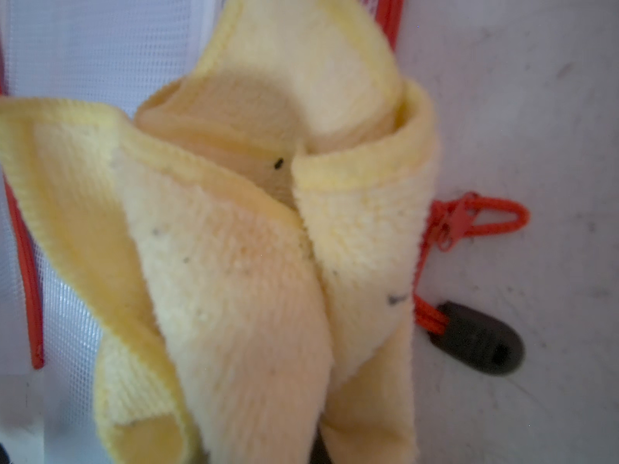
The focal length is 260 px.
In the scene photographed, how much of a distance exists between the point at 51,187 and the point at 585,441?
0.15 m

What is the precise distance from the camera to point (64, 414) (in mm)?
142

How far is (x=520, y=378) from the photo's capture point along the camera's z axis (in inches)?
3.17

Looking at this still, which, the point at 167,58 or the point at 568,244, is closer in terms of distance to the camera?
the point at 568,244

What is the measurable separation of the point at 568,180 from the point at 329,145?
0.215ft

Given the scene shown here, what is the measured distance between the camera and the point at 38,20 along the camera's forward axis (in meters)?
0.13

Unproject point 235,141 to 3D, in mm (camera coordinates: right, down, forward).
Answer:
(-19, -21, 63)

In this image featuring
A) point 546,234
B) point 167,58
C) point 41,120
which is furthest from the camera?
point 167,58

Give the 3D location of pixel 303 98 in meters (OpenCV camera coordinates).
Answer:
(-0.002, -0.030, 0.062)

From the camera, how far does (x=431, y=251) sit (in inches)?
3.36

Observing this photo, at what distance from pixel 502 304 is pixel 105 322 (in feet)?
0.36

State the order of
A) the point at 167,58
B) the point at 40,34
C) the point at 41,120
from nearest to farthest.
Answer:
the point at 41,120, the point at 167,58, the point at 40,34

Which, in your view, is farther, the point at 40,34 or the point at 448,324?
the point at 40,34

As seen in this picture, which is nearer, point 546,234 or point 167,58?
point 546,234

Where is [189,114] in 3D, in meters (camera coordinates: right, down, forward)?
(-0.030, -0.028, 0.063)

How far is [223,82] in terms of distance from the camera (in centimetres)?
6.4

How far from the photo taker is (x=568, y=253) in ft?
0.25

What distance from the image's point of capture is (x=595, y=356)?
7.6 cm

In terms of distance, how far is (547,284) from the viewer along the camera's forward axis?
3.06 inches

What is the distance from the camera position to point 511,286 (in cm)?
8.0

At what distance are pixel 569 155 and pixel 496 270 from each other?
33 mm

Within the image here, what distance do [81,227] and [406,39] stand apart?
0.349ft
